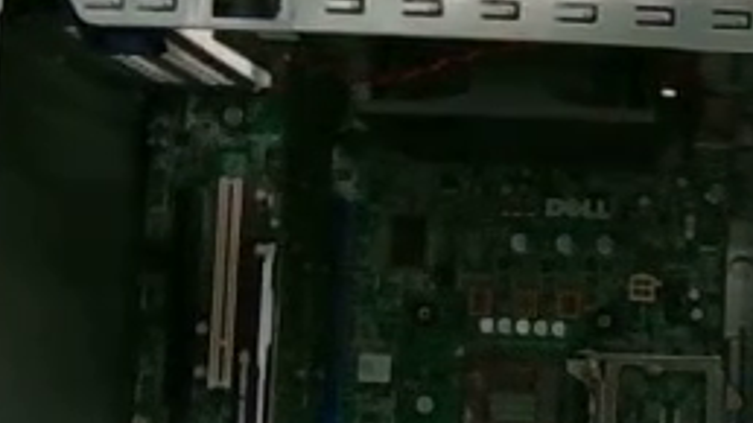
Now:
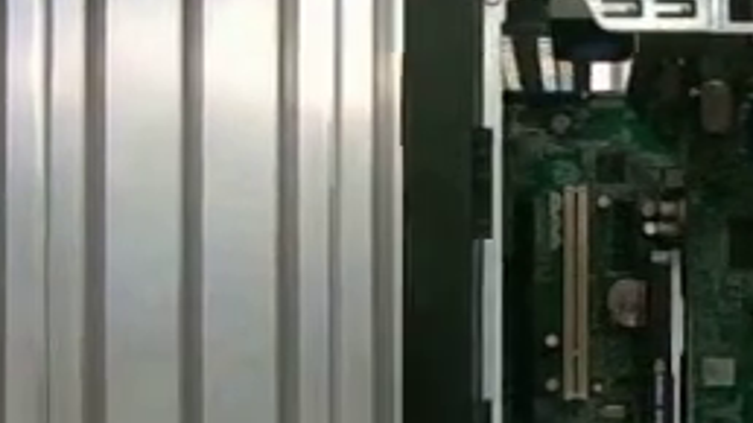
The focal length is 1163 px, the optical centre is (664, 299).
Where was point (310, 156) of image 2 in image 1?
hidden
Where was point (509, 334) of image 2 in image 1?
[170, 320]
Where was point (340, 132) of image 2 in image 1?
hidden
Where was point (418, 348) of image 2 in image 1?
out of view
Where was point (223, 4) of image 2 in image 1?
out of view
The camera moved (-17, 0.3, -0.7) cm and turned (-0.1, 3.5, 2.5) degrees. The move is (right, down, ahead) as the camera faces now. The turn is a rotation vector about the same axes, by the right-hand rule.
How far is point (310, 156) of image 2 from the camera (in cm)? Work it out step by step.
Match in image 1: hidden, so can't triangulate
Estimated depth ≈ 48.8 cm
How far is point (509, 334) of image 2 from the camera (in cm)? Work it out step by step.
Match in image 1: (170, 320)
Lens distortion: small
Corrected for the turn = (170, 320) rotated by (0.1, -3.5, -2.5) degrees = (85, 342)
Parallax in x = 85 - 509 = -424 px
Pixels from centre = 85 - 664 = -579 px
Depth = (focal length × move right - pixels from centre × move ahead) / parallax = (1163 × (-17) - (-579) × (-0.7)) / (-424) = (-19771 - 405.3) / (-424) = -20176.3 / (-424) = 47.6 cm
